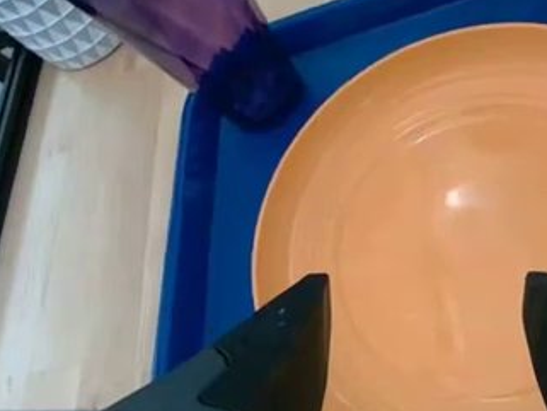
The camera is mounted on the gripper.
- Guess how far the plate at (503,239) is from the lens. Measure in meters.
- 0.276 meters
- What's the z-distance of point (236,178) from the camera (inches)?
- 15.8 inches
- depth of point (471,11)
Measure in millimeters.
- 357 millimeters
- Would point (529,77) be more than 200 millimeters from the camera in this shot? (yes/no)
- yes
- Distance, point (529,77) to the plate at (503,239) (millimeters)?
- 95 millimeters
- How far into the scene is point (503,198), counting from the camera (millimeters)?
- 284 millimeters
